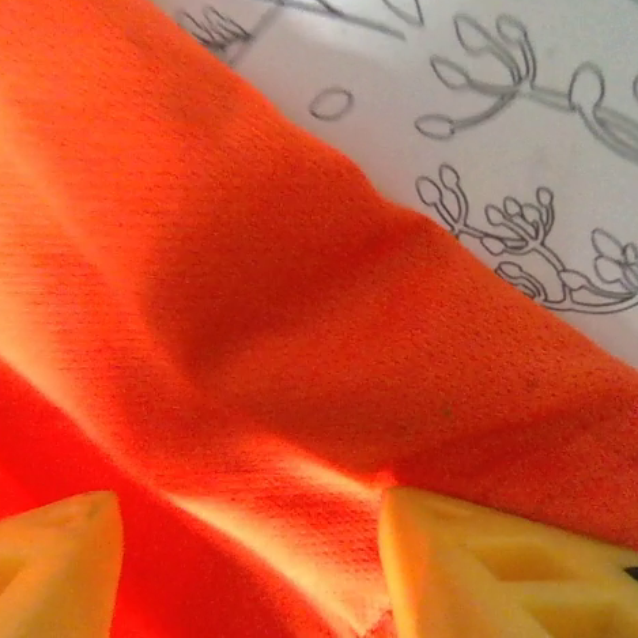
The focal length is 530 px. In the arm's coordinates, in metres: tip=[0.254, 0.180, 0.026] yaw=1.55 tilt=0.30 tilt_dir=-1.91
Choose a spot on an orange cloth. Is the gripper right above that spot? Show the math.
Orange cloth: at (91, 274)
Going straight down, the gripper lands at: (266, 476)
Gap right in the picture ≈ -0.034 m
Gap up in the picture ≈ 0.038 m
Picture right, in the arm's axes = (cos(yaw), sin(yaw)) = (cos(1.55), sin(1.55)) = (0.021, 1.000)
Picture up, in the arm's axes = (-sin(yaw), cos(yaw)) = (-1.000, 0.021)
Move = gap right × picture right + gap up × picture up = -0.034 × (0.021, 1.000) + 0.038 × (-1.000, 0.021) = (-0.039, -0.033) m
Target = tip + move = (0.254, 0.180) + (-0.039, -0.033) = (0.215, 0.147) m
Length of the move = √((-0.039)² + (-0.033)²) = 0.051 m
Lined up (within 0.02 m)? 0.051 ≥ 0.02, so no
